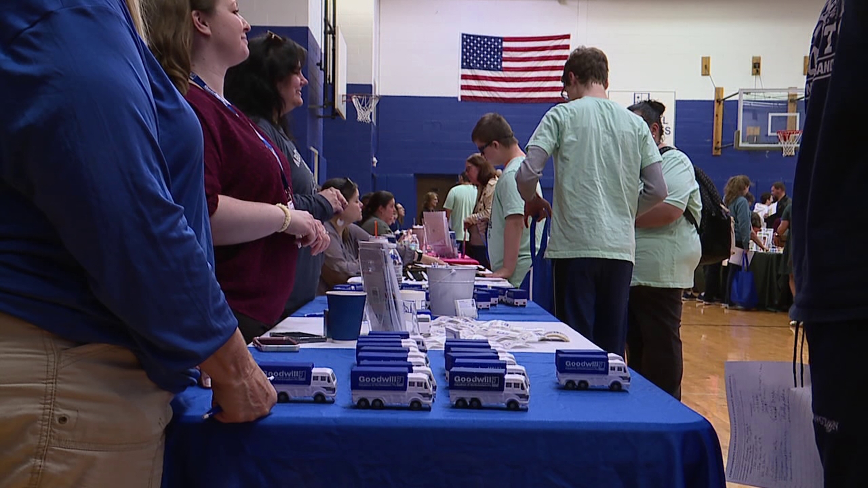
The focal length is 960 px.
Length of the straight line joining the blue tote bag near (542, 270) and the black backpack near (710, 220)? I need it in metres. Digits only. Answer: 0.78
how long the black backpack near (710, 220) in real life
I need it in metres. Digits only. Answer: 0.45
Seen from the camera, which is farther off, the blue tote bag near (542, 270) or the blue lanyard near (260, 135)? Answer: blue tote bag
